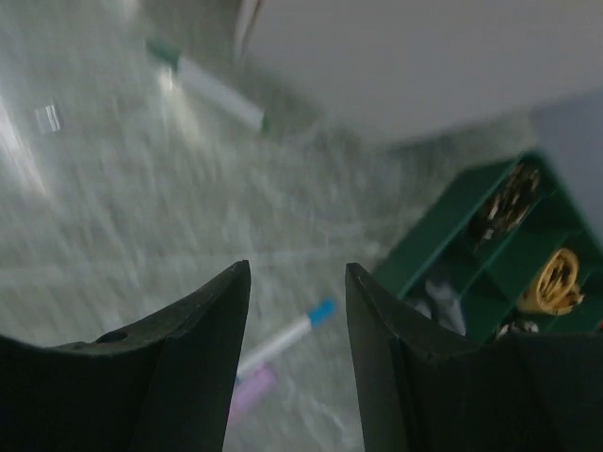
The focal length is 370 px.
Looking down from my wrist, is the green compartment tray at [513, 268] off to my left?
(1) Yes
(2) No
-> 2
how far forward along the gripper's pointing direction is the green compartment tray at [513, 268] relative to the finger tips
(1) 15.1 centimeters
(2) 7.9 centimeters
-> 1
